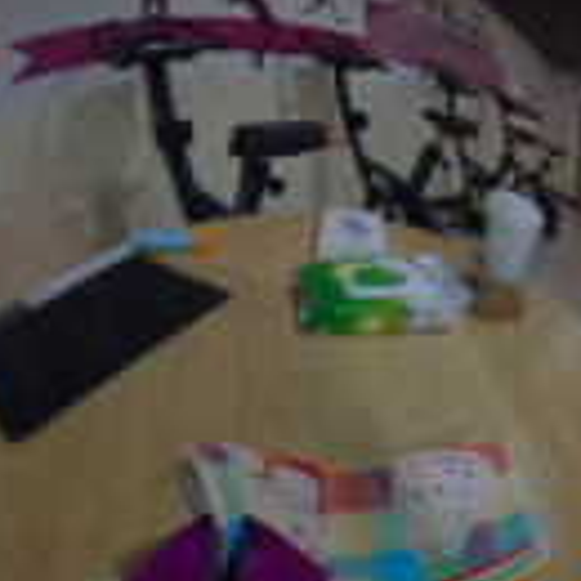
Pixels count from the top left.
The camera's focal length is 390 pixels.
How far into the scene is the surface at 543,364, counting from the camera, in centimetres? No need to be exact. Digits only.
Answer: 41
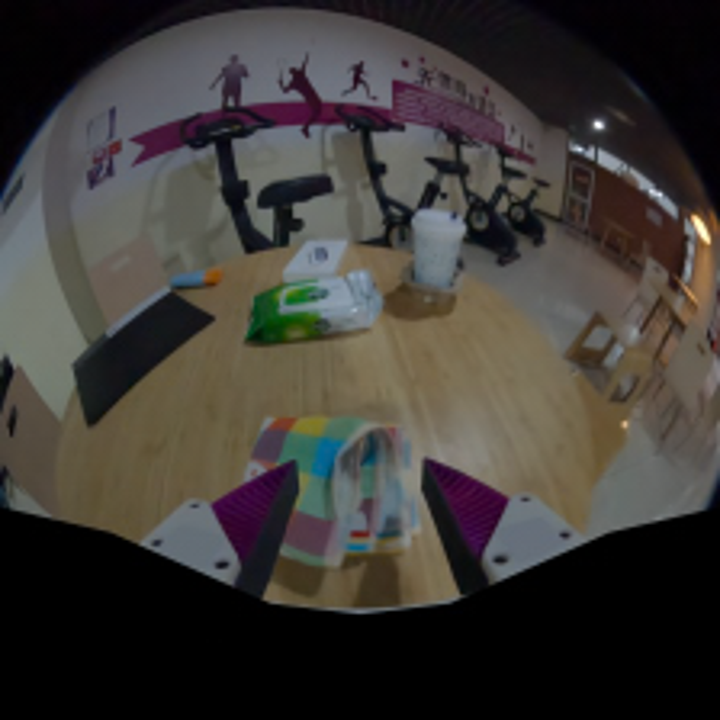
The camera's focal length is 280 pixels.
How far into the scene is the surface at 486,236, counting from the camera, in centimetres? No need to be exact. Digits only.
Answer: 272
